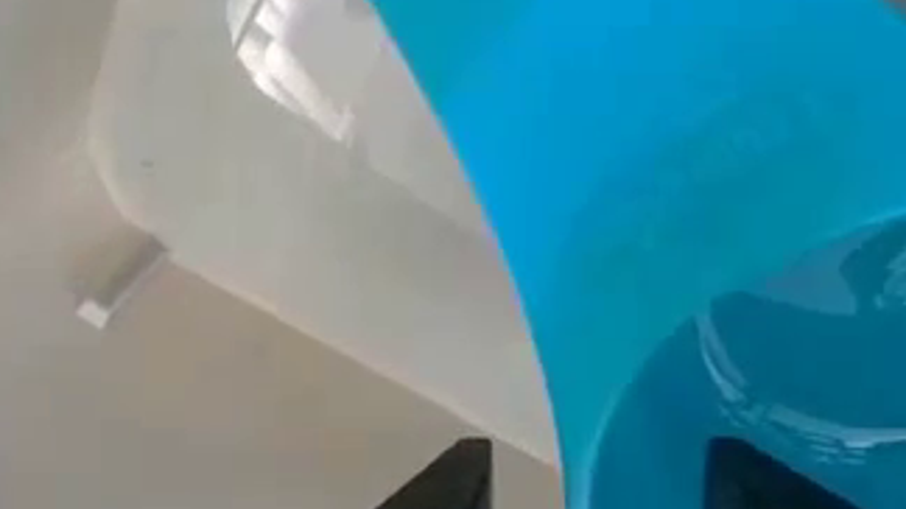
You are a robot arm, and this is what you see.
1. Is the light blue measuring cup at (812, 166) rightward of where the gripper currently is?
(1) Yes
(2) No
1
